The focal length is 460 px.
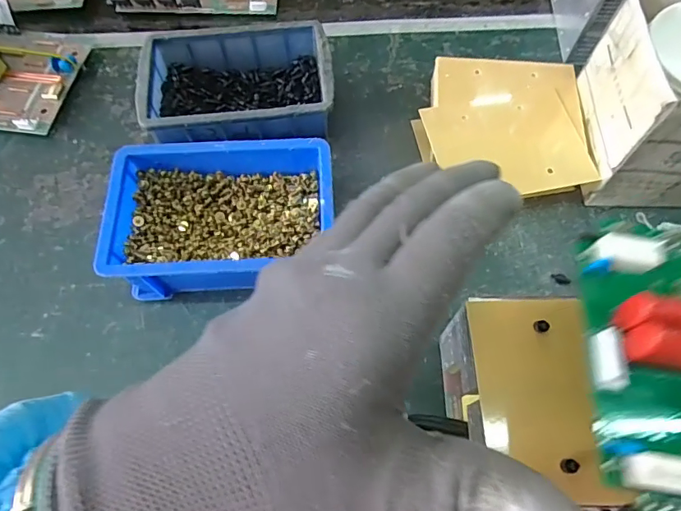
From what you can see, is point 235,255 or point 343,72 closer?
point 235,255

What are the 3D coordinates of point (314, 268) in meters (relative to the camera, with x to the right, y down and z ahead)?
(-0.009, 0.004, 0.160)

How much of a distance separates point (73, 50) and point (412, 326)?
0.43 m

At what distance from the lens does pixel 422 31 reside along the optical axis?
0.44 m

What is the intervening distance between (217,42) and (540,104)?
0.27 metres

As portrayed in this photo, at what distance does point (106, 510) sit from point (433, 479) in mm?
91

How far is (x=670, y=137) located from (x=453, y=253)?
8.70 inches

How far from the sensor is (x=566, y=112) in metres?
0.36

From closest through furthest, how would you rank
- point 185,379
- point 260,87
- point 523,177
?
point 185,379 < point 523,177 < point 260,87

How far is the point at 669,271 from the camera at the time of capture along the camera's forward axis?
186 mm

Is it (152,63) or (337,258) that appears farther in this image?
(152,63)

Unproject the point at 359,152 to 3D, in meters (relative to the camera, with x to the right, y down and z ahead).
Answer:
(0.016, -0.085, 0.380)

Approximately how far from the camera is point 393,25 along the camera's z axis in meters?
0.44

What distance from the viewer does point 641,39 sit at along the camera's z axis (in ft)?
0.94

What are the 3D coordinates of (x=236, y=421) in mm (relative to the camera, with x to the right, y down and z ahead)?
(-29, 47, 129)

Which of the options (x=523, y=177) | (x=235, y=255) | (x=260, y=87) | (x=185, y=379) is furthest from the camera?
(x=260, y=87)

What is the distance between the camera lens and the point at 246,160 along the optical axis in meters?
0.32

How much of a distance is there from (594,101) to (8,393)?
458mm

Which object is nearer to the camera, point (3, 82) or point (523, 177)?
point (523, 177)

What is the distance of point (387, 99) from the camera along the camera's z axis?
405mm

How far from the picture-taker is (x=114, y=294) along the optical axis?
0.33m

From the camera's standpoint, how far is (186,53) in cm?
38.3

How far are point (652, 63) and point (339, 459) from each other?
293mm
